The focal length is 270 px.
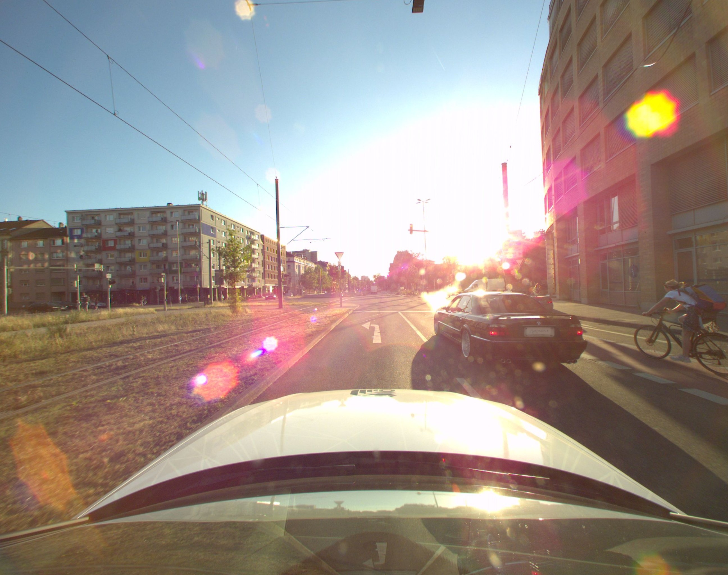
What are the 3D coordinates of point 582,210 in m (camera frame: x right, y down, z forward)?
(14.51, -5.03, 18.50)

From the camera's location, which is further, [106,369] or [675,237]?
[675,237]

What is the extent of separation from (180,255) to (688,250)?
7219 centimetres

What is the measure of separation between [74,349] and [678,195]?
932 inches

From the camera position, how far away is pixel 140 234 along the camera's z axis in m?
59.3

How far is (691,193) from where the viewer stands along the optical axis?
11.6 metres

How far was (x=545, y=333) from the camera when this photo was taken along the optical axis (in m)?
4.54

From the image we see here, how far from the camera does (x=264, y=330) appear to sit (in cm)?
1037

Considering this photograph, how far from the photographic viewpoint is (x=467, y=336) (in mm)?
5826

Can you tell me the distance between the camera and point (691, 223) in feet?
38.6

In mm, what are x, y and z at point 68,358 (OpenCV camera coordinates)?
(-7594, 1801, 6878)

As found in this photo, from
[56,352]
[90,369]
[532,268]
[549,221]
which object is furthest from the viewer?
[532,268]

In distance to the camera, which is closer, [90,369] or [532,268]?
[90,369]

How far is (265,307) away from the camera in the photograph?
81.4 feet

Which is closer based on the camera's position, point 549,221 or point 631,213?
point 631,213

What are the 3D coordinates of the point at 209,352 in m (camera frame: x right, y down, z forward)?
(-3.96, 1.64, 6.75)

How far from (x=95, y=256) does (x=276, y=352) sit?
80251mm

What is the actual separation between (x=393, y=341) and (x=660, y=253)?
14157 mm

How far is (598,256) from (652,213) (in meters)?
5.63

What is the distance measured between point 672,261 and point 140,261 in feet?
259

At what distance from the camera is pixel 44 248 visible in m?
60.7

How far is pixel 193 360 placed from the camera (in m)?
5.89

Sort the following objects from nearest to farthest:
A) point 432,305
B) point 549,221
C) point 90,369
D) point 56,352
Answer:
point 90,369, point 56,352, point 432,305, point 549,221
